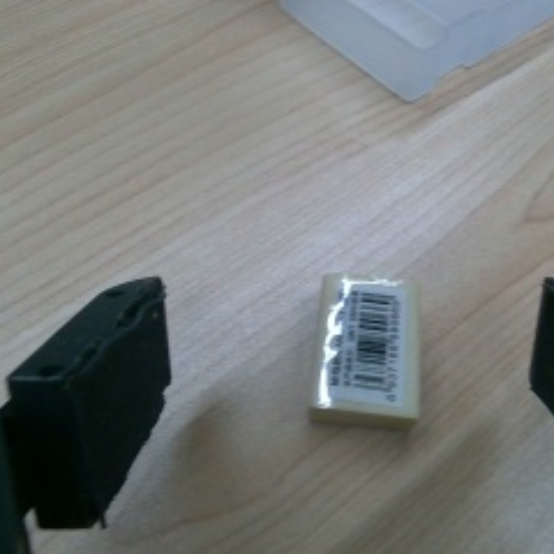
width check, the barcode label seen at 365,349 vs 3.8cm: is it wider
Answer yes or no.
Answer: no
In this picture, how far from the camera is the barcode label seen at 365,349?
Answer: 11.1cm.
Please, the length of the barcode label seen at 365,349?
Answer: close to 2.8cm
